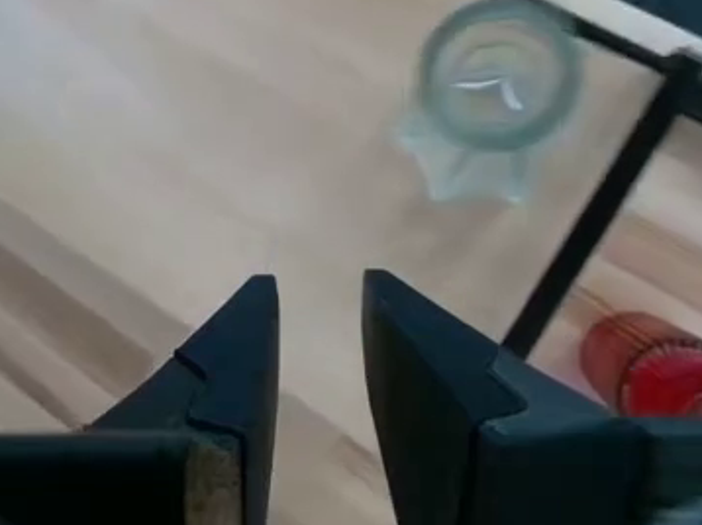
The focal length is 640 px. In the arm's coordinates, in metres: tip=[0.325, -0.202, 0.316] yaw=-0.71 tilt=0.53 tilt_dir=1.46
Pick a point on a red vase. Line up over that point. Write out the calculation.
Red vase: at (659, 373)
Where the gripper would land: (411, 263)
Offset right in the image ~ 0.109 m
Offset up in the image ~ -0.051 m
Image right, in the arm's axes = (cos(yaw), sin(yaw)) = (cos(-0.71), sin(-0.71)) = (0.758, -0.652)
Image up, in the arm's axes = (-sin(yaw), cos(yaw)) = (0.652, 0.758)
Move = offset right * image right + offset up * image up = 0.109 * (0.758, -0.652) + (-0.051) * (0.652, 0.758) = (0.049, -0.110) m
Target = tip + move = (0.325, -0.202) + (0.049, -0.110) = (0.374, -0.312) m
Distance to move = sqrt(0.049**2 + (-0.110)**2) = 0.120 m
Already lined up (within 0.02 m)? 0.120 >= 0.02, so no
